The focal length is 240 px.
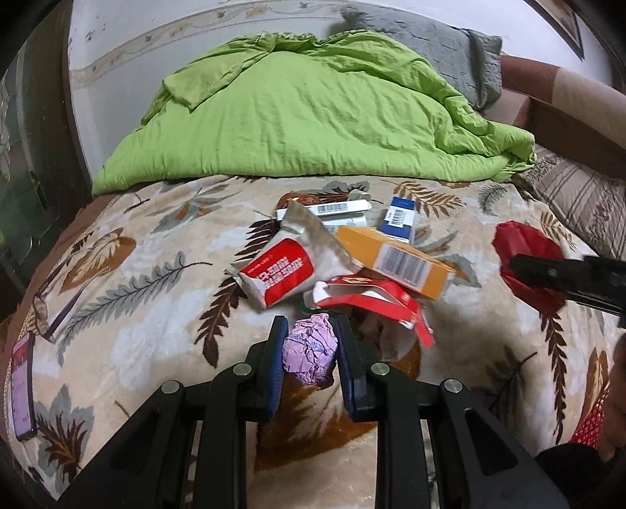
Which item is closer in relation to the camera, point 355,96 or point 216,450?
point 216,450

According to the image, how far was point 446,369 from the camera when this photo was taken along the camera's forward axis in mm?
162

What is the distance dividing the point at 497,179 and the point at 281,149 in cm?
59.8

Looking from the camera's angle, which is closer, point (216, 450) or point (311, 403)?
point (216, 450)

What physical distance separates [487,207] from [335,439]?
50.5 centimetres

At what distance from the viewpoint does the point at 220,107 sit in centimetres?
43.9

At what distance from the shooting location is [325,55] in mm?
577

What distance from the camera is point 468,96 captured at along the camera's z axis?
0.617 meters

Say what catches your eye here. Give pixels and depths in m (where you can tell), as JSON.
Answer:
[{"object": "green duvet", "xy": [313, 117], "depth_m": 0.488}, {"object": "phone", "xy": [21, 387]}, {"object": "torn red carton", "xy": [371, 303], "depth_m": 0.137}, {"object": "leaf-patterned blanket", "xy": [156, 313], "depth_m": 0.207}, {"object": "grey pillow", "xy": [442, 51]}, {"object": "white barcode box", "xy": [324, 209], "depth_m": 0.282}]

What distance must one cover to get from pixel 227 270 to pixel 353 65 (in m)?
0.702

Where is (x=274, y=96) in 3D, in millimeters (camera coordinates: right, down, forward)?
(-86, -376, 456)

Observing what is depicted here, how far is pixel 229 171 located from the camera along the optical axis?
17.88 inches

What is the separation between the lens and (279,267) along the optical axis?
19.7 centimetres

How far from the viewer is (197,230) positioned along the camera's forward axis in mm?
301

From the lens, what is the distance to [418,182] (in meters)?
0.463

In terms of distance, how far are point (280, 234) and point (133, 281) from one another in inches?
8.44

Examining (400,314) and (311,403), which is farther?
(311,403)

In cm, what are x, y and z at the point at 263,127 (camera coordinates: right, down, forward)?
(-10.4, -28.4, 45.0)
